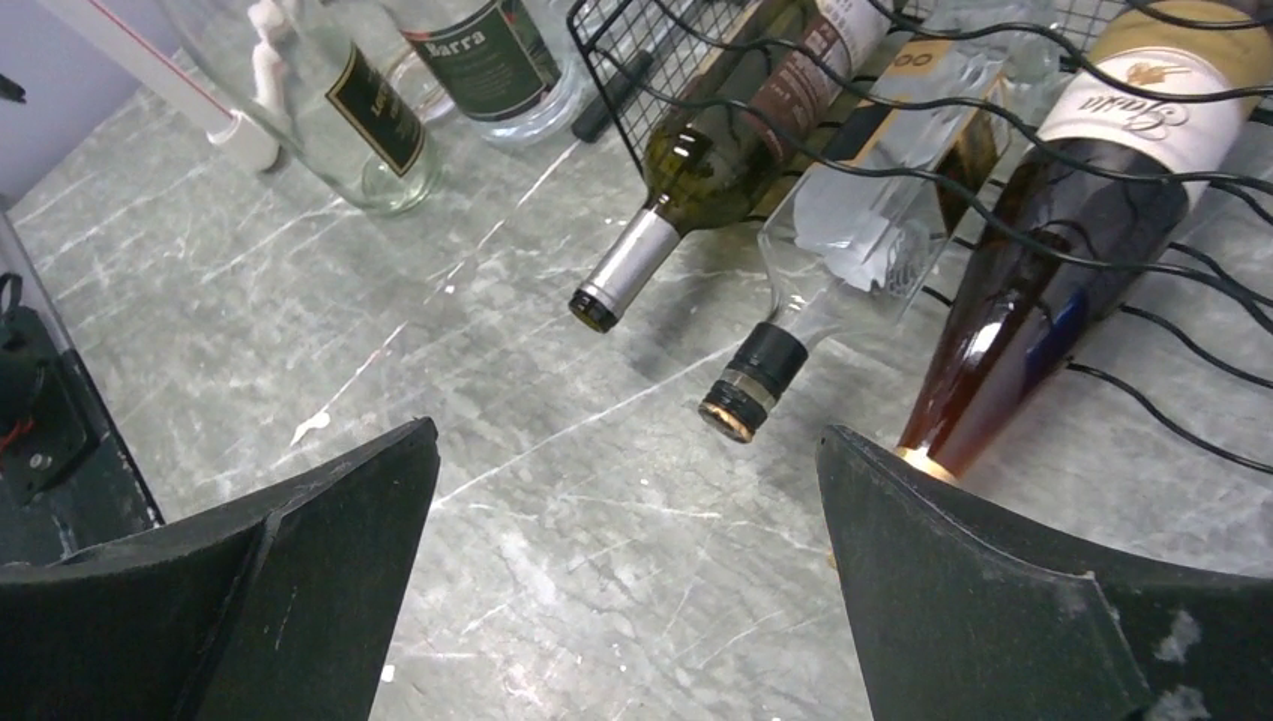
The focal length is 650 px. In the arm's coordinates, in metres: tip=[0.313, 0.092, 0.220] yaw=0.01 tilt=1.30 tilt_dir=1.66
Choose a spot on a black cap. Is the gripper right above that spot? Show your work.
Black cap: at (590, 308)
Where the gripper would land: (752, 553)
Gap right in the picture ≈ -0.069 m
Gap up in the picture ≈ 0.121 m
Picture right, in the arm's axes = (cos(yaw), sin(yaw)) = (cos(0.01), sin(0.01)) = (1.000, 0.010)
Picture up, in the arm's axes = (-sin(yaw), cos(yaw)) = (-0.010, 1.000)
Move = gap right · picture right + gap up · picture up = -0.069 · (1.000, 0.010) + 0.121 · (-0.010, 1.000) = (-0.070, 0.120) m
Goal = tip + move = (0.313, 0.092) + (-0.070, 0.120) = (0.243, 0.212) m
Distance to move = √((-0.070)² + 0.120²) = 0.139 m
Lined up (within 0.02 m)? 0.139 ≥ 0.02, so no
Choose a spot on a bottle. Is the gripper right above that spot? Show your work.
Bottle: at (1032, 299)
Where the gripper would land: (752, 553)
Gap right in the picture ≈ 0.139 m
Gap up in the picture ≈ 0.096 m
Picture right, in the arm's axes = (cos(yaw), sin(yaw)) = (cos(0.01), sin(0.01)) = (1.000, 0.010)
Picture up, in the arm's axes = (-sin(yaw), cos(yaw)) = (-0.010, 1.000)
Move = gap right · picture right + gap up · picture up = 0.139 · (1.000, 0.010) + 0.096 · (-0.010, 1.000) = (0.138, 0.097) m
Goal = tip + move = (0.313, 0.092) + (0.138, 0.097) = (0.451, 0.189) m
Distance to move = √(0.138² + 0.097²) = 0.169 m
Lined up (within 0.02 m)? 0.169 ≥ 0.02, so no
